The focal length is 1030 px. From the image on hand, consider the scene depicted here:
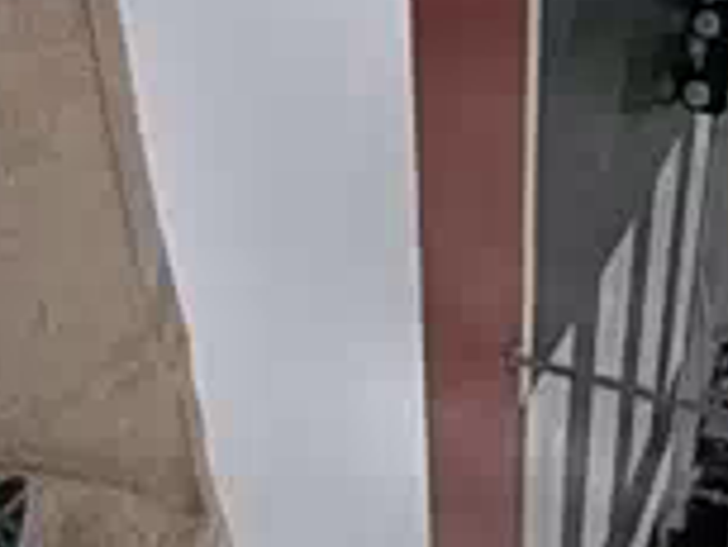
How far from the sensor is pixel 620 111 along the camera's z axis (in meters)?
4.421

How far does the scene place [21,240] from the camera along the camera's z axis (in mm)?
320

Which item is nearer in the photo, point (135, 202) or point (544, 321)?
point (135, 202)

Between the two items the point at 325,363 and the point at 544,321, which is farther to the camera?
the point at 544,321

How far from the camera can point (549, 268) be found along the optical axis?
398.6cm

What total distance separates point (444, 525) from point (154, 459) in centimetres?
329.7

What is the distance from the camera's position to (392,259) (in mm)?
586

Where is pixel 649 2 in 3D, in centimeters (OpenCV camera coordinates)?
(128.4, -121.8, 447.3)

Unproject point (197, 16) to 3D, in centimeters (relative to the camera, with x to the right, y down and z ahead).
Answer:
(-6.3, -9.8, 39.2)

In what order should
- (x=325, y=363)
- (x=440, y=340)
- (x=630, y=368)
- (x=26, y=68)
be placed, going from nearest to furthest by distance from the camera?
1. (x=26, y=68)
2. (x=325, y=363)
3. (x=440, y=340)
4. (x=630, y=368)

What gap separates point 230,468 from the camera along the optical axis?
0.492m

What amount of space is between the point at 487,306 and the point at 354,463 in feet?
9.461

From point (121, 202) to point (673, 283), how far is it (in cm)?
624.8

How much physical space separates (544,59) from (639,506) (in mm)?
4538

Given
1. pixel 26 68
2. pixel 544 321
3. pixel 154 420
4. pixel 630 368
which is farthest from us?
pixel 630 368

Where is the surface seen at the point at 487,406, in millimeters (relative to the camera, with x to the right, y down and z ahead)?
(449, 471, 3700)

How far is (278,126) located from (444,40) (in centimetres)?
228.7

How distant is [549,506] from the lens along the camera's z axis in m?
4.904

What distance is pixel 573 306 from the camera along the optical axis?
14.436 ft

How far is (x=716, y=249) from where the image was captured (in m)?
7.488

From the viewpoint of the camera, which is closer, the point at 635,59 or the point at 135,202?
the point at 135,202

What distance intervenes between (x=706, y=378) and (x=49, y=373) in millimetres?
8472

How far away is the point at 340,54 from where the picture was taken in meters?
0.483
